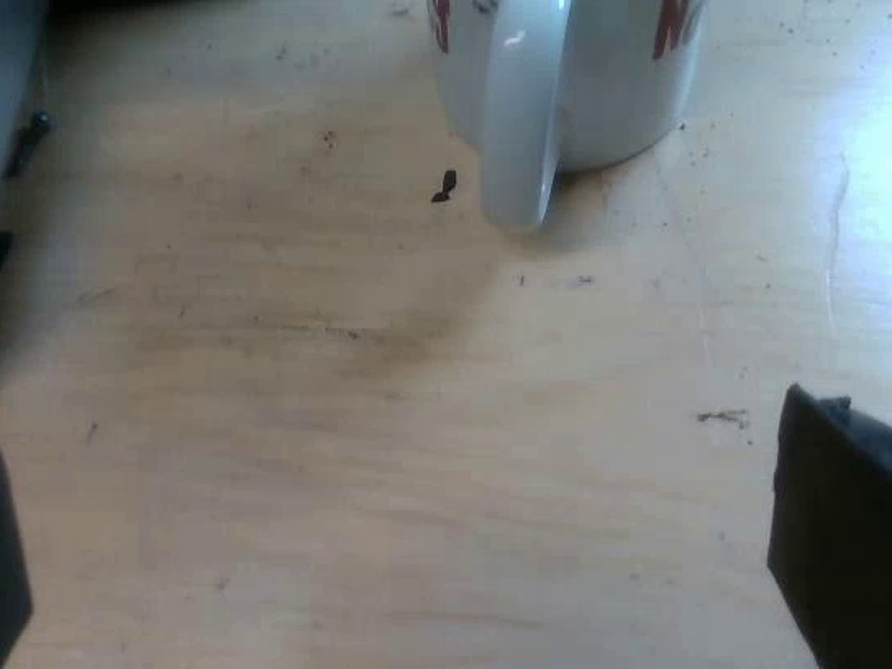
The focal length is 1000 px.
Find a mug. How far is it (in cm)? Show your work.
Pixel: (614, 46)
Endpoints: (435, 55), (696, 55)
Apparent size = 696 - 435 = 261 px
Actual size: about 7.3 cm
Depth = focal length * actual size / apparent size = 1000 * 7.3 / 261 = 28.0 cm
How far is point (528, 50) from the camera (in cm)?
22.5
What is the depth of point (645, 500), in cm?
24.4
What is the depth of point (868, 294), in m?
0.269
